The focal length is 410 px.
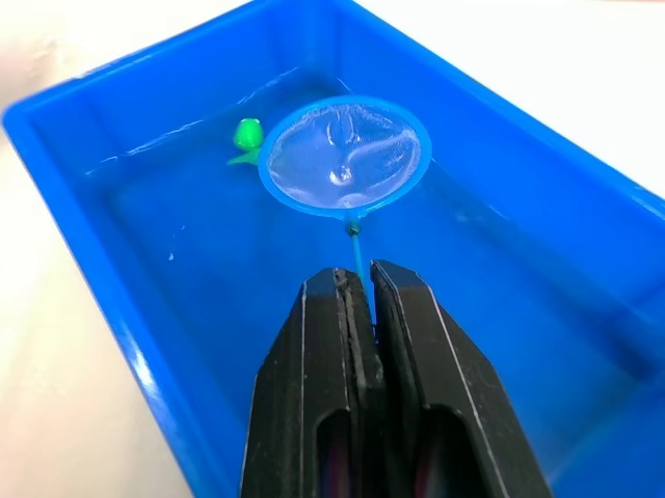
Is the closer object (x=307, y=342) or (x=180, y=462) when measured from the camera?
(x=307, y=342)

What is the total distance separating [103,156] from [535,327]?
0.822ft

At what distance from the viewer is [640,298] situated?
169 mm

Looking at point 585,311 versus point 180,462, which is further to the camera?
point 585,311

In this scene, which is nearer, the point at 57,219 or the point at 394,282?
the point at 394,282

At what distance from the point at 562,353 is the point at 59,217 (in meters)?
0.23

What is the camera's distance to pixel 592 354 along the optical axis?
0.18 meters

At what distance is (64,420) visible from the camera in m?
0.19

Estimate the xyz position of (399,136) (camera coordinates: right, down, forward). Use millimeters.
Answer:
(29, -48, 178)

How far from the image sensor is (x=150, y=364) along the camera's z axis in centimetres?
13.3

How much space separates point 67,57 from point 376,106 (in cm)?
30.1

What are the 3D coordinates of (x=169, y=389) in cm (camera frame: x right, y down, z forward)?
(-5.2, 4.6, 12.8)

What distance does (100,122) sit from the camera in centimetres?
22.6

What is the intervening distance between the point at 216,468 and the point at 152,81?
205 mm

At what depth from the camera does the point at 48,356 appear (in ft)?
0.67

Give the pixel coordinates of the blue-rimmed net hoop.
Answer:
(345, 153)

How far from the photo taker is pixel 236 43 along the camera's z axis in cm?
24.0

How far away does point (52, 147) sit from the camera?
8.53 inches

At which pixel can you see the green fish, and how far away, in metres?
[247,136], 0.239 metres
